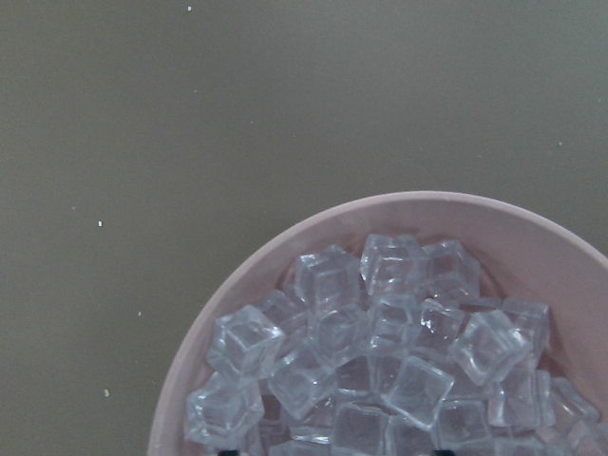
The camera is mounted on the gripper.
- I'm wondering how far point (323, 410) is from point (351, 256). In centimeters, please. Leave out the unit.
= 7.0
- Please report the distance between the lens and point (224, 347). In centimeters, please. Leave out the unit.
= 17.2
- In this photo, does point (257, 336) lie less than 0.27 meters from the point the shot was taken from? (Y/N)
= Y
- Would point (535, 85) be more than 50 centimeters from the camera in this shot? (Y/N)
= N
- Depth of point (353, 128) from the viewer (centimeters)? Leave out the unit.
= 28.0
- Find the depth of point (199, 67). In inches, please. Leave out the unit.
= 11.3
